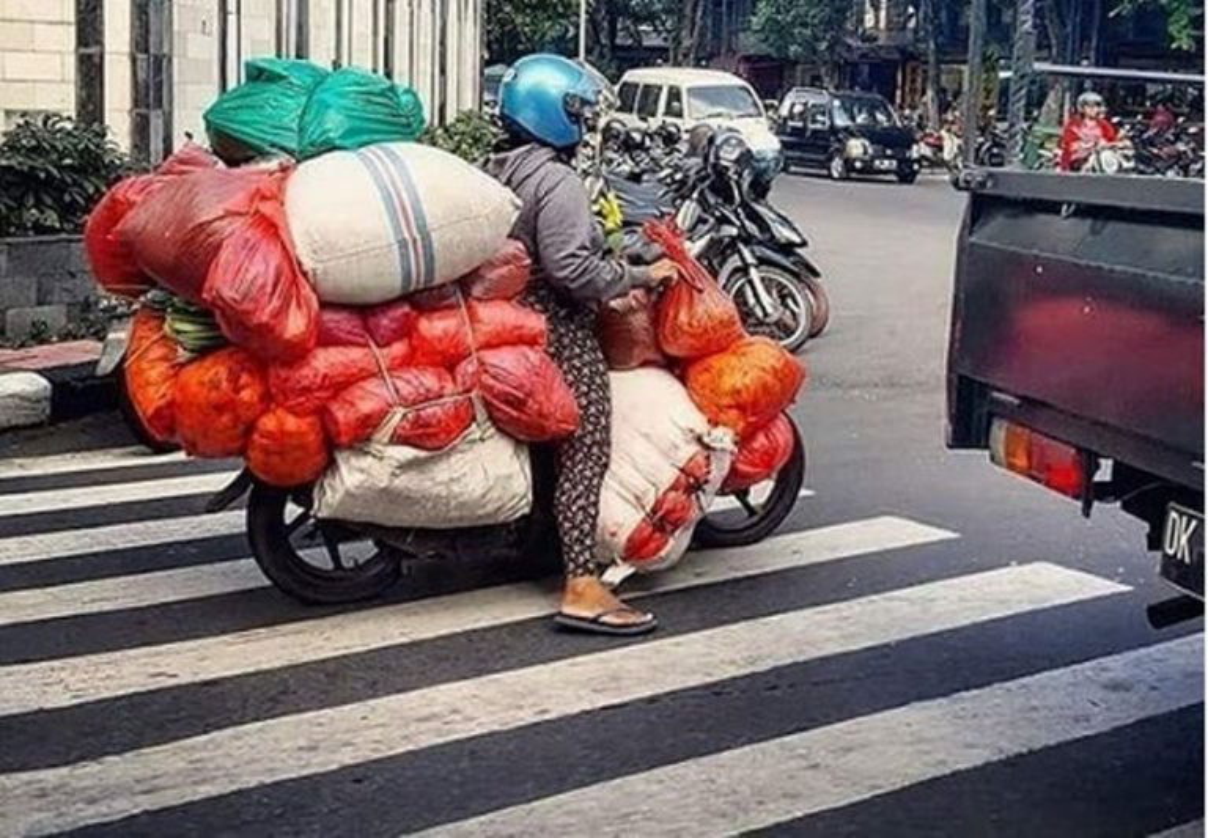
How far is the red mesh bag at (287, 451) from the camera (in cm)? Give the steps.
Endpoints: (244, 455), (331, 455)
Physical size: about 25.0 cm
Apparent size = 331 - 244 = 87 px
Focal length: about 1890 px
Distance from the camera = focal length * physical size / apparent size = 1890 * 25.0 / 87 = 543.1 cm
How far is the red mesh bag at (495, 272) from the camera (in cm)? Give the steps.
Endpoints: (468, 297), (526, 249)
Physical size: about 22.5 cm
Apparent size = sqrt((526 - 468)^2 + (297 - 249)^2) = 75 px
Distance from the camera = focal length * physical size / apparent size = 1890 * 22.5 / 75 = 567.0 cm
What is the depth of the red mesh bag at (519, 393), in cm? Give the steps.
Endpoints: (497, 347), (555, 441)
Physical size: about 32.9 cm
Apparent size = sqrt((555 - 497)^2 + (441 - 347)^2) = 110 px
Distance from the camera = focal length * physical size / apparent size = 1890 * 32.9 / 110 = 565.3 cm
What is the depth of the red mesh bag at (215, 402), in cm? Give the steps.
Endpoints: (225, 347), (225, 458)
Physical size: about 32.1 cm
Apparent size = 458 - 347 = 111 px
Distance from the camera = focal length * physical size / apparent size = 1890 * 32.1 / 111 = 546.6 cm
